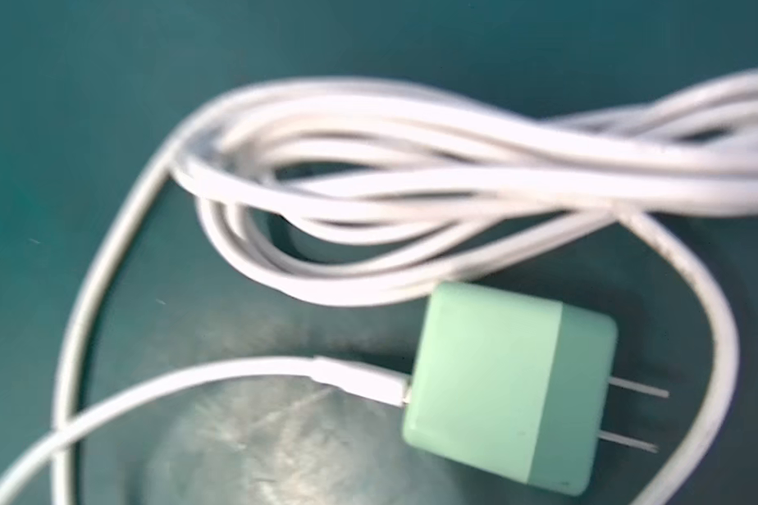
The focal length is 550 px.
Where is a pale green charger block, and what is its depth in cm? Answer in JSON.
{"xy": [512, 373], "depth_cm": 13.1}
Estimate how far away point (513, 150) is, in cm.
13.0
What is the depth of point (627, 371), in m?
0.153
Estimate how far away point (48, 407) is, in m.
0.178
